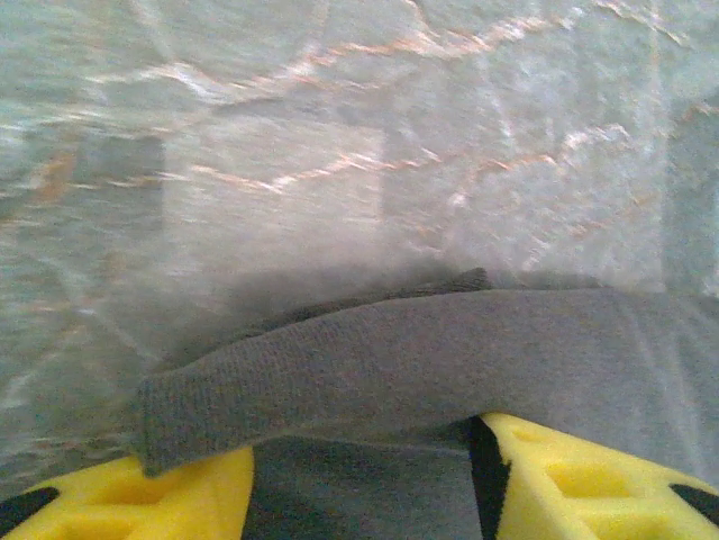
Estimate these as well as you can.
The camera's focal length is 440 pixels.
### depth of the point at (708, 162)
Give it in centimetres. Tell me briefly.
Roughly 19.5 cm.

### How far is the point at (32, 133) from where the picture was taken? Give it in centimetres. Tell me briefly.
Its depth is about 7.2 cm.

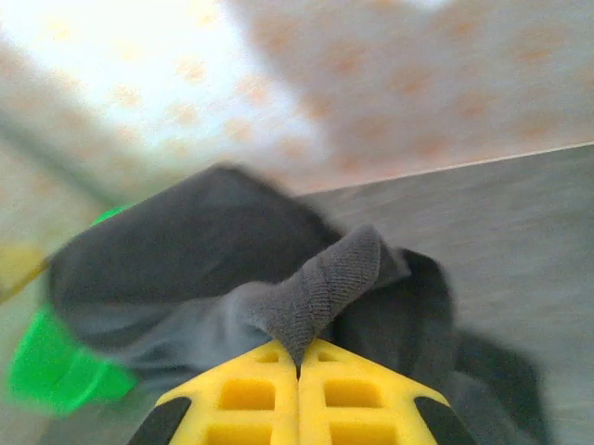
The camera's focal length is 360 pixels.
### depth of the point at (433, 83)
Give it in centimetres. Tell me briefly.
Roughly 47.6 cm.

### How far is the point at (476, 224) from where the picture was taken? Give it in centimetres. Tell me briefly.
Its depth is about 49.5 cm.

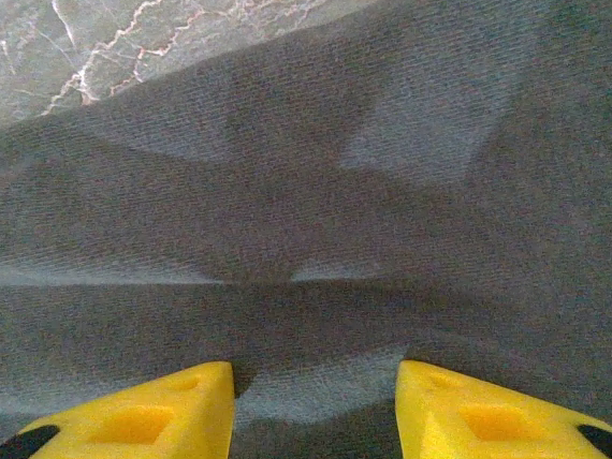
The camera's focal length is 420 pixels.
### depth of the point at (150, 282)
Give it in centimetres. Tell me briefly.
Roughly 11.0 cm.

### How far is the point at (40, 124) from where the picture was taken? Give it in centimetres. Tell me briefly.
Its depth is about 10.8 cm.

